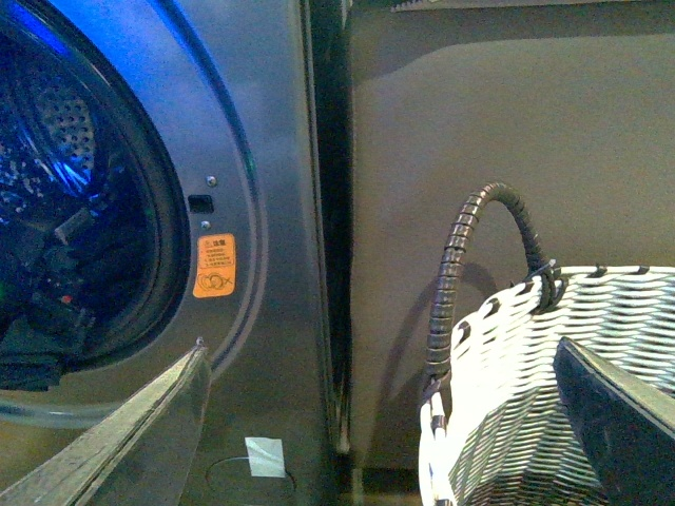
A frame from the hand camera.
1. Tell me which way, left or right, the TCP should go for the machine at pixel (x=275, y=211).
Left.
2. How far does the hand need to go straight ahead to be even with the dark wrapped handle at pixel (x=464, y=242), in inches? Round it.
4 in.
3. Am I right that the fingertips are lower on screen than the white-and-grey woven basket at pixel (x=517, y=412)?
No.
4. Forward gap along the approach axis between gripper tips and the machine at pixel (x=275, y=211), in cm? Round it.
21 cm.
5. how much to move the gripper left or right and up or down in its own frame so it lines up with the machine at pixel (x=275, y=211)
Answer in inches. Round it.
Left: 2 in; down: 2 in.
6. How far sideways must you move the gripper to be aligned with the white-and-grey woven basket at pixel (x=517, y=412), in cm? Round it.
Right: 15 cm.
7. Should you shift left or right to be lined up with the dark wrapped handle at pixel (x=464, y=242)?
Right.
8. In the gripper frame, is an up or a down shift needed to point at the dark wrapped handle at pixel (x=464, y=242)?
Down.
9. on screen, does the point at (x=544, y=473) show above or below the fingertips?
Below.
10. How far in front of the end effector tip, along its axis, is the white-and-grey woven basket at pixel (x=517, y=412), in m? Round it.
0.17 m.
